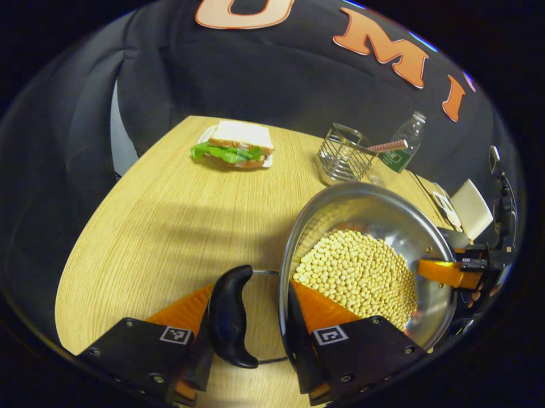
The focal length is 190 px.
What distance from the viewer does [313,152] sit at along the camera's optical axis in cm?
39.0

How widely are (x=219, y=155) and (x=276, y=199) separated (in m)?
0.104

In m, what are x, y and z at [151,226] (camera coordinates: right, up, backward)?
(-0.129, -0.029, -0.161)

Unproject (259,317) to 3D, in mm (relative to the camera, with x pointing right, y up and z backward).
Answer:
(-8, -116, -132)

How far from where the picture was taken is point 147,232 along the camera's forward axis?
15.5 centimetres

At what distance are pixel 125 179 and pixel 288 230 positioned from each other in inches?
9.51

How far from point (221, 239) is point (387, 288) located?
22.0 centimetres

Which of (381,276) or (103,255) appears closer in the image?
(103,255)

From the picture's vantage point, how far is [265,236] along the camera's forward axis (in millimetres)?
196

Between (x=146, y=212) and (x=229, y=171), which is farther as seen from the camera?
(x=229, y=171)

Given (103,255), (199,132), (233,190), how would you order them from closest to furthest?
(103,255) < (233,190) < (199,132)

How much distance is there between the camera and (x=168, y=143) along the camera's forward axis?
28.5cm

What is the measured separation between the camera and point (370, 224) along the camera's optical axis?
0.222 metres

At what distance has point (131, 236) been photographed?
14.4 cm

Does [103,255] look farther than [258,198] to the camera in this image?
No

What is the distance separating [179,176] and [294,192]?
0.169m

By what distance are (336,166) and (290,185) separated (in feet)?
0.318

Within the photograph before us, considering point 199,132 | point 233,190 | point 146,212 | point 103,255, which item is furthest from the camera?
point 199,132

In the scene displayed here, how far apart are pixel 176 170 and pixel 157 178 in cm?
3.3

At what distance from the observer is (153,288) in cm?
11.8

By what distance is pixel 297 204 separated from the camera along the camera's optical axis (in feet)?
0.815

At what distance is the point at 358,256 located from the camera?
0.199 metres

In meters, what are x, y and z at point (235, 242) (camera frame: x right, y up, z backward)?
(-0.038, -0.046, -0.180)
